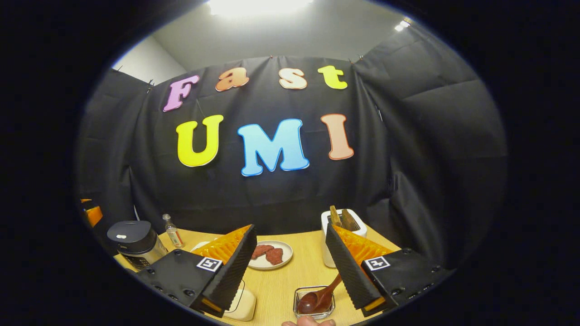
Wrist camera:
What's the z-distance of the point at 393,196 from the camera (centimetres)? 71.9
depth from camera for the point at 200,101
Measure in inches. 27.5
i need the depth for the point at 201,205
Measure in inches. 26.2
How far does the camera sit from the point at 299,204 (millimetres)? 733
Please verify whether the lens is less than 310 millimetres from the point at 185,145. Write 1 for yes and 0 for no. 0
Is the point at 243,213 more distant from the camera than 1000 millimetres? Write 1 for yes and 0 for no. 0
